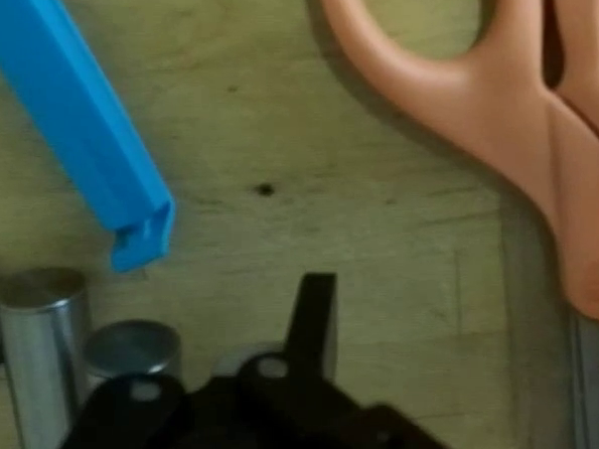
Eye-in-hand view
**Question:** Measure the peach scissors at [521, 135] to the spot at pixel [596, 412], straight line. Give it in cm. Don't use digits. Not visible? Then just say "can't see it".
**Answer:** eight centimetres

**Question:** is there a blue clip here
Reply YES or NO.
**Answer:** YES

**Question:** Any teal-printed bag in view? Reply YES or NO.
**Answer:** NO

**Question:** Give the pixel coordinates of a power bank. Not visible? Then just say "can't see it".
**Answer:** can't see it

